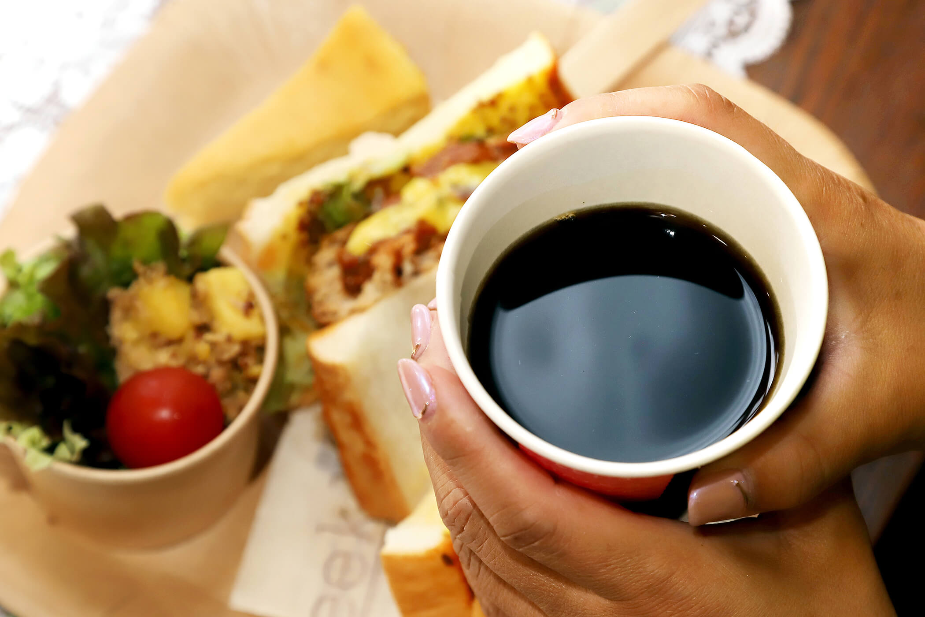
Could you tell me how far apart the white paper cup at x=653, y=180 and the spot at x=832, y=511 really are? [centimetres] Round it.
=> It's about 8 cm.
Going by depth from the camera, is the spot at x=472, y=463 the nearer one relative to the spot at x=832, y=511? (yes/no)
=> yes
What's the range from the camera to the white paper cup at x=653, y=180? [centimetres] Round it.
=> 19 cm or so.
